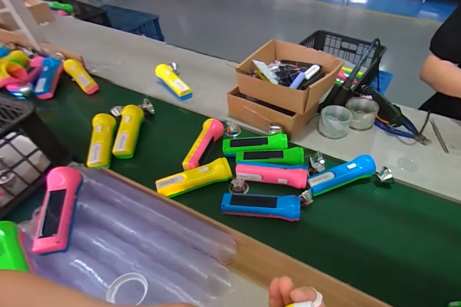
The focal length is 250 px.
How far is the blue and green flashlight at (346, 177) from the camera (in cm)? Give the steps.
Edges: (309, 186), (375, 162)
Actual size ≈ 15.7 cm
Apparent size = √((375 - 309)² + (186 - 162)²) = 70 px
Depth = focal length · actual size / apparent size = 250 · 15.7 / 70 = 56.1 cm
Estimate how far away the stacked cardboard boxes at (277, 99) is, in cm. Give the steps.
Edges: (235, 68), (320, 103)
Actual size ≈ 24.6 cm
Apparent size = √((320 - 235)² + (103 - 68)²) = 92 px
Depth = focal length · actual size / apparent size = 250 · 24.6 / 92 = 66.8 cm
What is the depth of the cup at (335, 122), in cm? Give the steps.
Edges: (317, 121), (351, 121)
Actual size ≈ 9.1 cm
Apparent size = 351 - 317 = 34 px
Depth = focal length · actual size / apparent size = 250 · 9.1 / 34 = 66.9 cm
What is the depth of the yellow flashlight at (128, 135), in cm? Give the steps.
Edges: (135, 105), (121, 159)
Actual size ≈ 14.1 cm
Apparent size = √((135 - 121)² + (159 - 105)²) = 56 px
Depth = focal length · actual size / apparent size = 250 · 14.1 / 56 = 62.9 cm
